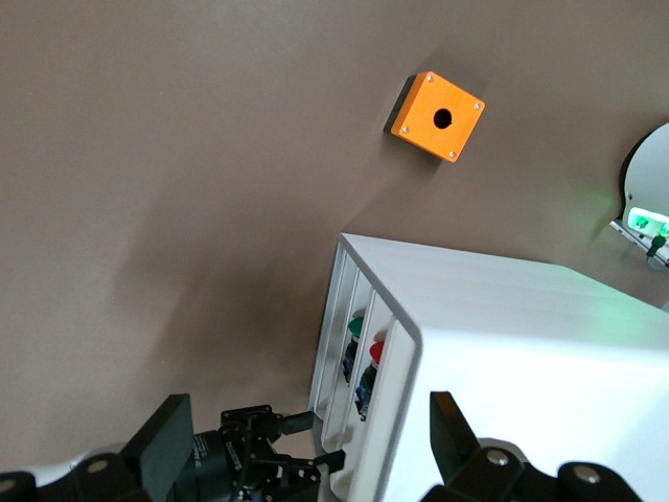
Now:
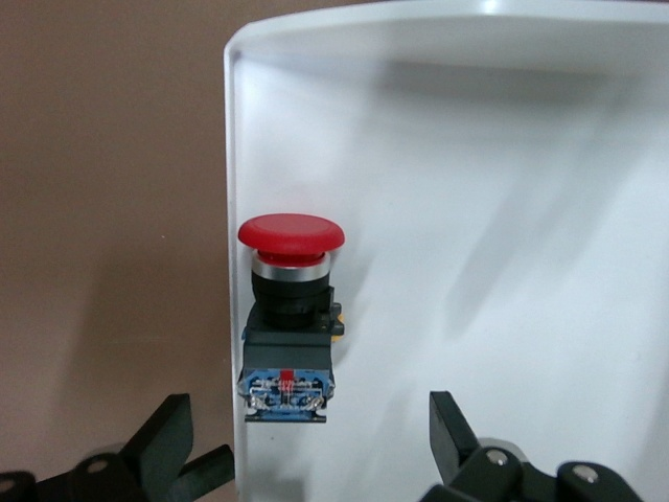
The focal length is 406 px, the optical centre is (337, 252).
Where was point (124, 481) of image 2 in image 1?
on the gripper
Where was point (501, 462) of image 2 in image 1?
on the gripper
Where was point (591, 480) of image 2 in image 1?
on the gripper
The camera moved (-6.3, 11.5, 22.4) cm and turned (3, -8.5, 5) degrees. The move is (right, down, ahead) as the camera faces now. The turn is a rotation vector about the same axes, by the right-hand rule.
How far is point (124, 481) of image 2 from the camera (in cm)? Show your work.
Same point in image 1: it moves with the camera, so can't triangulate
Estimated depth ≈ 9.6 cm
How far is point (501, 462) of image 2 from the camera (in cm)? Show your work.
Same point in image 1: it moves with the camera, so can't triangulate
Estimated depth ≈ 10.1 cm
